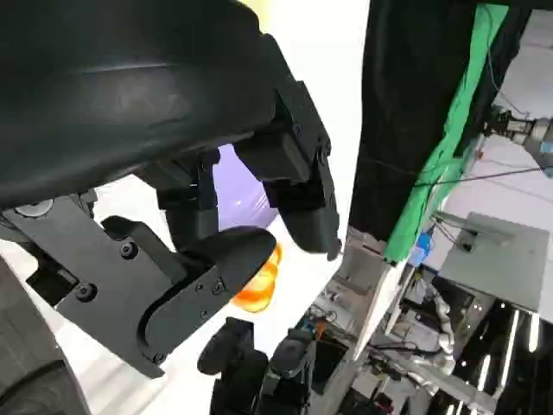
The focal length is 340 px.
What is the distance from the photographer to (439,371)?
2.31 metres

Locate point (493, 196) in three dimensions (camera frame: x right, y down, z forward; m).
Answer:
(1.161, -0.067, 1.841)

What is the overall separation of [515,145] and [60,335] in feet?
6.35

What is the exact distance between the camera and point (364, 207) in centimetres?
110.7

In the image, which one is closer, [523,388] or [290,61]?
[290,61]

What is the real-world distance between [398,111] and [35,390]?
54.53 inches

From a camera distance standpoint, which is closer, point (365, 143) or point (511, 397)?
point (365, 143)

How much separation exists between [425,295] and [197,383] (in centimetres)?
257.9

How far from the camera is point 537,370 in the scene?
3.64 metres

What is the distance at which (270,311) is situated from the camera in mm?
585

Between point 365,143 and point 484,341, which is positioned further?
point 484,341

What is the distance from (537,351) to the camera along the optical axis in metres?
3.75

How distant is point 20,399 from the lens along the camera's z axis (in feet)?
3.40

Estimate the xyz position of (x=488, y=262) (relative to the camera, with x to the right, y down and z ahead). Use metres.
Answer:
(0.845, 0.219, 1.373)

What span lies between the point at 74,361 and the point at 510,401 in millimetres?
4575

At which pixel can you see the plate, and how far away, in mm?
(243, 194), 387 mm

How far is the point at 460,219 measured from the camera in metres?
1.60

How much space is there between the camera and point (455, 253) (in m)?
1.46
